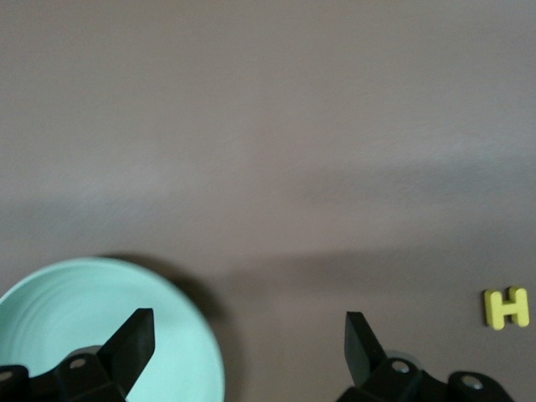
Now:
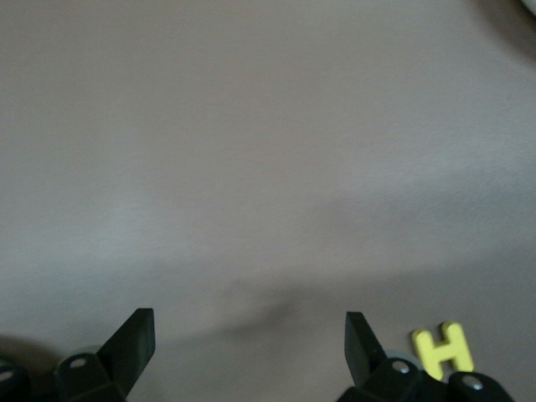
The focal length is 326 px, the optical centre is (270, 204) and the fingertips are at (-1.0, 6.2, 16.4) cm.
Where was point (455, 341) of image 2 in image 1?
[519, 302]
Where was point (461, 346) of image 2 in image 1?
[522, 306]
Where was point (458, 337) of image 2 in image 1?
[522, 298]
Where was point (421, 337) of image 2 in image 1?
[493, 296]
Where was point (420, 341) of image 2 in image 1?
[491, 298]
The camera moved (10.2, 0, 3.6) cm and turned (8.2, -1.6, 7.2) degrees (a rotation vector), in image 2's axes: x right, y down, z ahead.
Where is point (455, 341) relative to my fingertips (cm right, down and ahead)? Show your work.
Match in image 1: (519, 302)
Lens distortion: small
Corrected for the turn = (519, 302) rotated by (-8.2, 1.6, -7.2) degrees = (561, 323)
Shift in x = 561 - 455 = 106 px
Pixels from centre = 561 - 270 = 291 px
Depth = (focal length × move right - pixels from centre × move ahead) / shift = (326 × 10.2 - 291 × 3.6) / 106 = (3325.2 - 1047.6) / 106 = 2277.6 / 106 = 21.5 cm
Right of the camera ≈ 12.4 cm
Down from the camera ≈ 9.2 cm
From the fingertips = (right, down, depth) - fingertips = (12.4, 9.2, 21.5) - (-1.0, 6.2, 16.4) = (13.4, 3.0, 5.1) cm
Would closing now pinch that exact spot? no
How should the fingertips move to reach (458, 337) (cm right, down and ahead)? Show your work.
Match in image 1: (522, 298)
Lens distortion: small
Corrected for the turn = (522, 298) rotated by (-8.2, 1.6, -7.2) degrees = (563, 318)
Shift in x = 563 - 458 = 105 px
Pixels from centre = 563 - 270 = 293 px
Depth = (focal length × move right - pixels from centre × move ahead) / shift = (326 × 10.2 - 293 × 3.6) / 105 = (3325.2 - 1054.8) / 105 = 2270.4 / 105 = 21.6 cm
Right of the camera ≈ 12.6 cm
Down from the camera ≈ 8.9 cm
From the fingertips = (right, down, depth) - fingertips = (12.6, 8.9, 21.6) - (-1.0, 6.2, 16.4) = (13.6, 2.7, 5.2) cm
Would closing now pinch that exact spot? no
